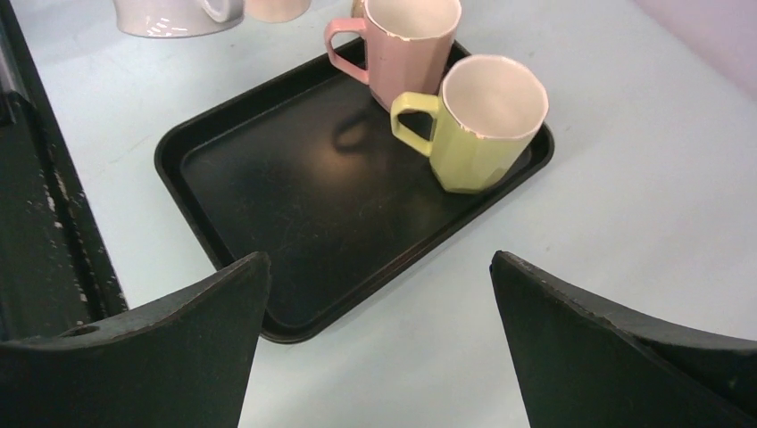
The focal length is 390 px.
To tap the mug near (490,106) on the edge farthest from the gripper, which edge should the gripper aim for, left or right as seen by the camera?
Right.
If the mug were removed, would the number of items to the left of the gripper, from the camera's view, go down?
No.
